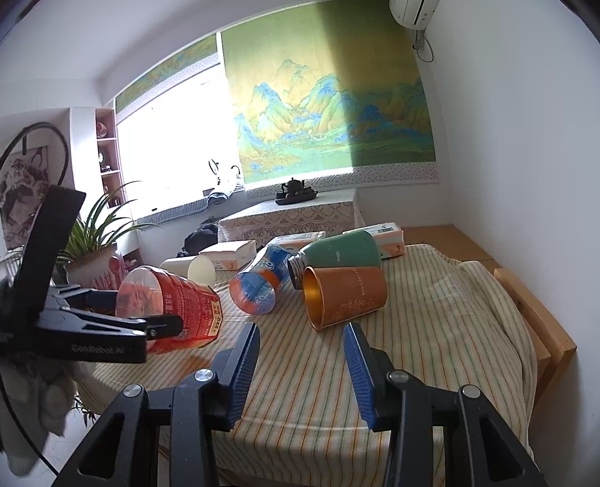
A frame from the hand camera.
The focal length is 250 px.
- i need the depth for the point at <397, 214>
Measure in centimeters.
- 173.3 cm from the camera.
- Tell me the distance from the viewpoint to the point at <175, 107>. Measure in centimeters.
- 194.6 cm or so.
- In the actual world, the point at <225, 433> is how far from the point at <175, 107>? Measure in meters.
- 2.622 m
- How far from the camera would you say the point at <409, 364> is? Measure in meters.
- That's 0.187 m.
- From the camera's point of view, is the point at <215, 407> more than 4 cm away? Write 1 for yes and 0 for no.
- 1
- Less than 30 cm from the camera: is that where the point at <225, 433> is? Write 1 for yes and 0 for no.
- 1
